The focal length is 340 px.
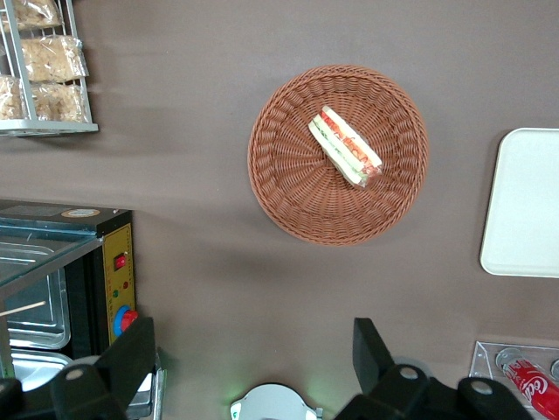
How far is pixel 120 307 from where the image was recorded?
0.627m

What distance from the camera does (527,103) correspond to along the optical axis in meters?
0.562

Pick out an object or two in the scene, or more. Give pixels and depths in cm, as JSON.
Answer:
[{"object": "black machine", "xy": [105, 272], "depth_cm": 56.8}, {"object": "cream tray", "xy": [528, 200], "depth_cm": 59.6}, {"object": "sandwich", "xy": [345, 145], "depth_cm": 51.2}, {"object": "round reddish-brown wicker basket", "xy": [297, 193], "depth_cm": 61.4}]

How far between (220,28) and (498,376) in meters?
0.844

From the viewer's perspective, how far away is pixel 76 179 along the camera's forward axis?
0.654 m

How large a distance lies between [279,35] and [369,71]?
0.553 feet

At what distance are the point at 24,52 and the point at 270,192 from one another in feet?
1.510

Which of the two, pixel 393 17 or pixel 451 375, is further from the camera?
pixel 451 375

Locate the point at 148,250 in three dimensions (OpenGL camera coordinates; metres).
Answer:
(-0.266, -0.072, -0.677)

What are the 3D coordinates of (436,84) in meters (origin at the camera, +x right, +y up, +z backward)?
(0.259, 0.218, -0.566)

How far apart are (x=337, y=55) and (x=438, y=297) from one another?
19.07 inches

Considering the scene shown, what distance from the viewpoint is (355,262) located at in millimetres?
650

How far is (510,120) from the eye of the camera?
1.870 ft

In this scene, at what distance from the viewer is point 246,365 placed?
0.723 m

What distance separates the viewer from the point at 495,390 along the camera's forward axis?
0.306 feet

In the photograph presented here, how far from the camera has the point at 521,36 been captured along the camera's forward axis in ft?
1.772

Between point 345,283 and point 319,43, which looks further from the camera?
point 345,283

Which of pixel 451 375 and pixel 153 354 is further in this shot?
pixel 451 375
